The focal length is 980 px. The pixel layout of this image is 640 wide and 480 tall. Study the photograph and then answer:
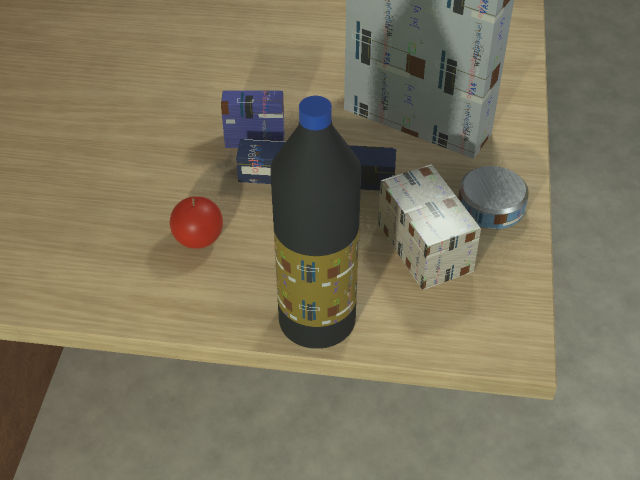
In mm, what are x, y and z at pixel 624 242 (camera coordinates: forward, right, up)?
(2260, 701, -6)

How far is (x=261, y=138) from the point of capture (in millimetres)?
1300

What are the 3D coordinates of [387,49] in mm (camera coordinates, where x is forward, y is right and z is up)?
(1252, 86, 243)

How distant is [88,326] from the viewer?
111.3cm

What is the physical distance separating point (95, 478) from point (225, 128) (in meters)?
0.878

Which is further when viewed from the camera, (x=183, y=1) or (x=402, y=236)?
(x=183, y=1)

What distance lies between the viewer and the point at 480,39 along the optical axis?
1165 millimetres

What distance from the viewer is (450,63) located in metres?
1.213

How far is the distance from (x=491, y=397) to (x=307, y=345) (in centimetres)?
97.9

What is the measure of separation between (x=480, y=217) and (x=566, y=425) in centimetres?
88.1

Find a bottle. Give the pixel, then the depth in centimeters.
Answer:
[316, 229], 94.8 centimeters

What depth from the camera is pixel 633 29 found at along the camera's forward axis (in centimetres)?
281.8

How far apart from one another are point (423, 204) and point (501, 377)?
0.712 ft

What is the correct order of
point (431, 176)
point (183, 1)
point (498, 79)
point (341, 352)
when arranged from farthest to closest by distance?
point (183, 1) → point (498, 79) → point (431, 176) → point (341, 352)

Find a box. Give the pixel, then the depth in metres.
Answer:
(428, 226), 1.111 metres

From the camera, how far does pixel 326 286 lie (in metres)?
1.012

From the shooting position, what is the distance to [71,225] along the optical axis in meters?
1.219

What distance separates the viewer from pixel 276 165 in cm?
93.6

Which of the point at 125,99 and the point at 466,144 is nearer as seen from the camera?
the point at 466,144
